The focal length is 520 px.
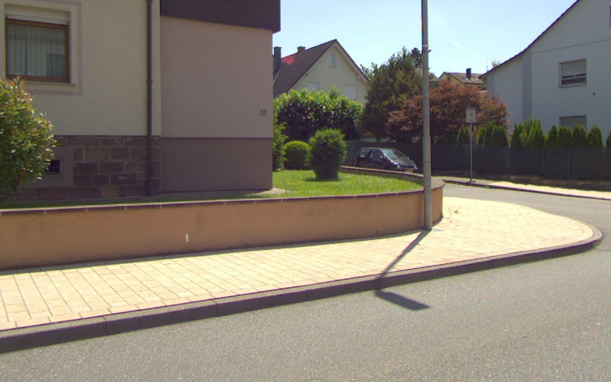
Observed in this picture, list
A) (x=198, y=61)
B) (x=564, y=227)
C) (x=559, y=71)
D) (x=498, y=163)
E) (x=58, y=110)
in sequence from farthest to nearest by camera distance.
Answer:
(x=559, y=71) → (x=498, y=163) → (x=198, y=61) → (x=564, y=227) → (x=58, y=110)

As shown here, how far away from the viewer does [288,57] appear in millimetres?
51442

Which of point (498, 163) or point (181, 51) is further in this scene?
point (498, 163)

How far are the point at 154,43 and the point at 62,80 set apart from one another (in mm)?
1898

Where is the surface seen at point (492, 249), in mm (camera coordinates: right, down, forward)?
(2554, 759, 7422)

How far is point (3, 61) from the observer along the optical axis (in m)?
8.84

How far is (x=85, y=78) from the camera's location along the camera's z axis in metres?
9.23

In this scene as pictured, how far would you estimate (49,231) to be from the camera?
5.81 m

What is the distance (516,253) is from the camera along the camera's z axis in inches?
291

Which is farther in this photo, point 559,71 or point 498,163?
point 559,71

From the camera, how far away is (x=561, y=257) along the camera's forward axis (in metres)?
7.69

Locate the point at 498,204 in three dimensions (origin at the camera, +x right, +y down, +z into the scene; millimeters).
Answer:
(4769, 301, 13357)

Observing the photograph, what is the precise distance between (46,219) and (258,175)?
6.40 m

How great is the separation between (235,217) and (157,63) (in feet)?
15.6

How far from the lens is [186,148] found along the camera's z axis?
10.9 metres

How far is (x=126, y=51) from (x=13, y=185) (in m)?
3.59

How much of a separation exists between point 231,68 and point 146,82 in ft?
7.16

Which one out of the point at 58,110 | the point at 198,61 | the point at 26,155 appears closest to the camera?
the point at 26,155

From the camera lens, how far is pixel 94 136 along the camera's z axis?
9.42 meters

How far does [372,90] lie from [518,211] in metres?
20.7

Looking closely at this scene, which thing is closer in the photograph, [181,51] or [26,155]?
[26,155]

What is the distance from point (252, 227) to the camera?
7318 millimetres

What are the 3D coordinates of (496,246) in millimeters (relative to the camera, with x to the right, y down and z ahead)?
(2690, 745, 7642)
